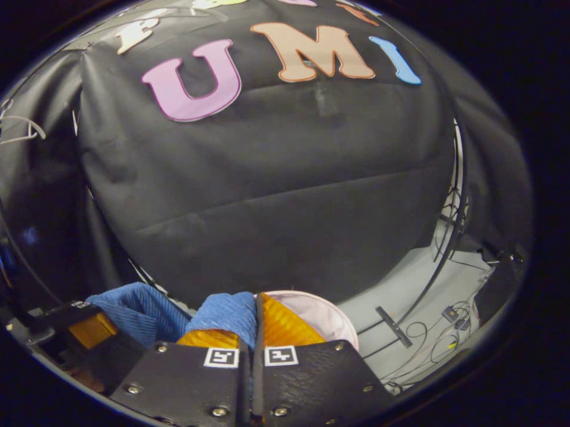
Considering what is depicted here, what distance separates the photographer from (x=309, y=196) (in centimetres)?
51.9

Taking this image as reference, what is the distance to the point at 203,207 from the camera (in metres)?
0.492

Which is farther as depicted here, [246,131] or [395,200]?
[395,200]

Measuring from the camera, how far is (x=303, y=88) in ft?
1.354

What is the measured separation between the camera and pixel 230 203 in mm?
498

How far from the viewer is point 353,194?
21.18 inches

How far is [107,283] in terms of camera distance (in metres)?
0.461

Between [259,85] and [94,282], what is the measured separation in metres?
0.983

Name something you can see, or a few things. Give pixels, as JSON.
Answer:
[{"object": "black rack tube", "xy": [453, 225]}, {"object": "laundry hamper", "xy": [320, 311]}, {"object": "empty white hanger", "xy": [10, 127]}]

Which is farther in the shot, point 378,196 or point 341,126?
point 378,196

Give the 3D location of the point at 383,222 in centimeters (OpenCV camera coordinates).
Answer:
(35.8, 3.4, 61.8)

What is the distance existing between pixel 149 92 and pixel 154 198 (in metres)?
0.395

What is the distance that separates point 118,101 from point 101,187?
33.5 cm

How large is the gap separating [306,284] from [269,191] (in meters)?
0.424

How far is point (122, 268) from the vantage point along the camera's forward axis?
510 millimetres

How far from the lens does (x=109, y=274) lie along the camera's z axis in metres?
0.470

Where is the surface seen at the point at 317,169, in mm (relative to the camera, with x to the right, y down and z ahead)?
(92, -133, 497)

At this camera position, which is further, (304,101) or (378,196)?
(378,196)
